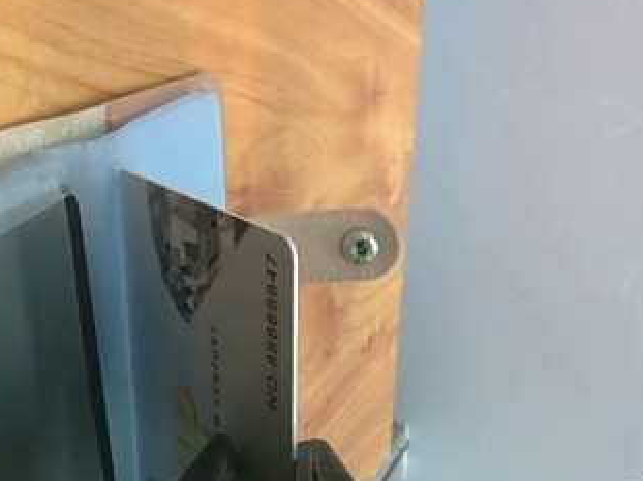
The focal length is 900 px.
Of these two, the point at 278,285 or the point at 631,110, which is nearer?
the point at 278,285

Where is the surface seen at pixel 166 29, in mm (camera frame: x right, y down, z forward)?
(-35, -46, 202)

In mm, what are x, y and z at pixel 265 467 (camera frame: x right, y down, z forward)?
(-9, 34, 131)

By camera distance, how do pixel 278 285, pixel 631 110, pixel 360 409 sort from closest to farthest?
pixel 278 285 < pixel 360 409 < pixel 631 110

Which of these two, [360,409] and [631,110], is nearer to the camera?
[360,409]

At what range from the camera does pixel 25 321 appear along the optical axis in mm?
147

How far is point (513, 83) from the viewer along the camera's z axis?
1.785 ft

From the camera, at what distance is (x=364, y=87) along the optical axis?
388 millimetres

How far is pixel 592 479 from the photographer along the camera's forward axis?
56.5 centimetres

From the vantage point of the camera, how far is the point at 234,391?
137mm

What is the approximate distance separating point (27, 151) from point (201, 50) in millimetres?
78

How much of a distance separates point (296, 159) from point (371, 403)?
7.76 inches

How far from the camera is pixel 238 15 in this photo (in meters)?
0.24

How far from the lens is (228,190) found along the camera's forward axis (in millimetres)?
247

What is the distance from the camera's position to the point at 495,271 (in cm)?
56.3

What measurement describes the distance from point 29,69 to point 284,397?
7.3 centimetres

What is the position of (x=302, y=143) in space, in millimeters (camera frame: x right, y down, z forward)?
(-7, -32, 310)

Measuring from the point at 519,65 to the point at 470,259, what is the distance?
0.388ft

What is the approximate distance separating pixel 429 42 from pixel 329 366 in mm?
254

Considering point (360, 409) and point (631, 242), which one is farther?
point (631, 242)

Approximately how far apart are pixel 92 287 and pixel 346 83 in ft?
0.69

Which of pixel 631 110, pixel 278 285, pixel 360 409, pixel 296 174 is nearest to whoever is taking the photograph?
pixel 278 285

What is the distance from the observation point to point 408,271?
1.891 ft
